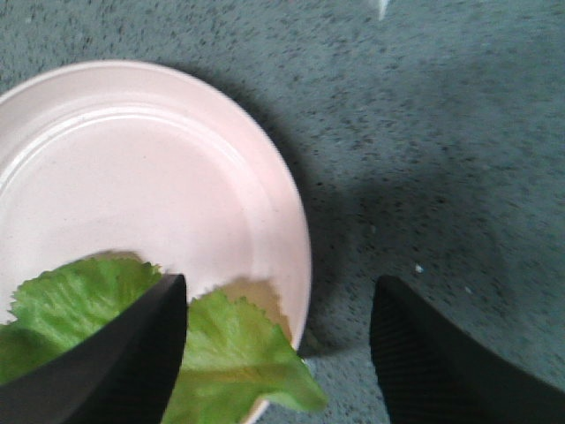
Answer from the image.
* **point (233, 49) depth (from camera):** 0.243 m
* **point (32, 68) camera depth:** 0.257 m
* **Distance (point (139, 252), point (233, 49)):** 0.122 m
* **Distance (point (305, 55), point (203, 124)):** 0.068 m
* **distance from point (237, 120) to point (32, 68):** 0.135 m
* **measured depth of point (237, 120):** 0.218 m
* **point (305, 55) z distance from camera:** 0.241 m
